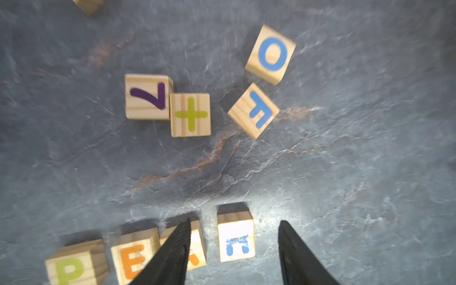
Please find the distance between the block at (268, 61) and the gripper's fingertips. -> 11.4 cm
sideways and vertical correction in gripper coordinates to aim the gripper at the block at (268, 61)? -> 3.0 cm to the right; 8.3 cm up
